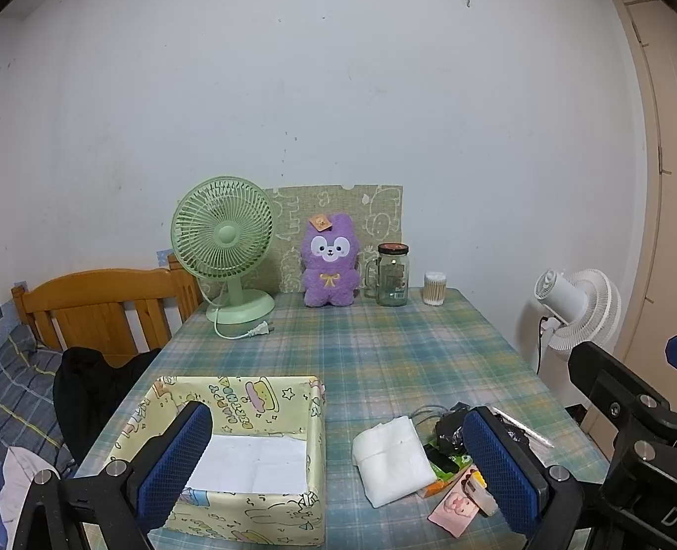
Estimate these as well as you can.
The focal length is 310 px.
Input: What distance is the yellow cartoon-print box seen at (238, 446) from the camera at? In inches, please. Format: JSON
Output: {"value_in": 12.2}
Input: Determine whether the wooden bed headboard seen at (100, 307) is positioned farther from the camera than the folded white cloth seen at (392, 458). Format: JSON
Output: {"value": true}
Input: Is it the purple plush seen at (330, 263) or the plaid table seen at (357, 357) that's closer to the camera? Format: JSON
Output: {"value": "plaid table"}
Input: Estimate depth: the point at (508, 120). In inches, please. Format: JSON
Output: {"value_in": 27.4}
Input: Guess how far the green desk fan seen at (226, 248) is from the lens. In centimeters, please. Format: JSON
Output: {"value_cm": 56.7}
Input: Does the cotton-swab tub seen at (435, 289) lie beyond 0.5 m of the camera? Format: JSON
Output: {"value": true}
